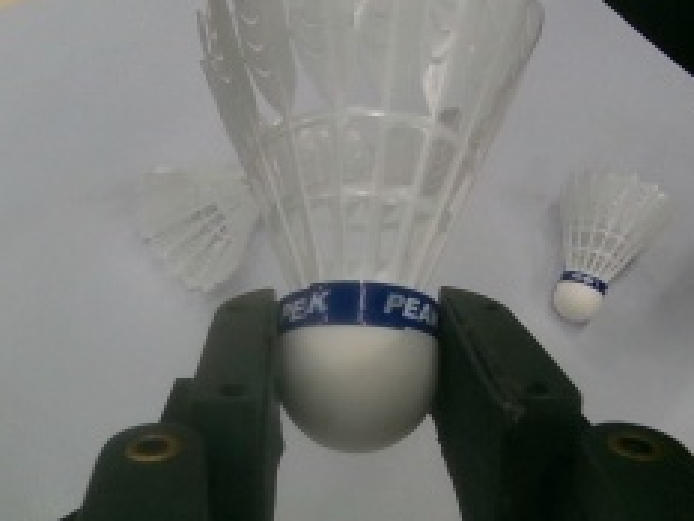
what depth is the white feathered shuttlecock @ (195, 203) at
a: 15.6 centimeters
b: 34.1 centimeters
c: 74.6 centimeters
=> b
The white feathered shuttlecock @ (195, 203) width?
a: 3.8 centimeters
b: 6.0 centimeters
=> b
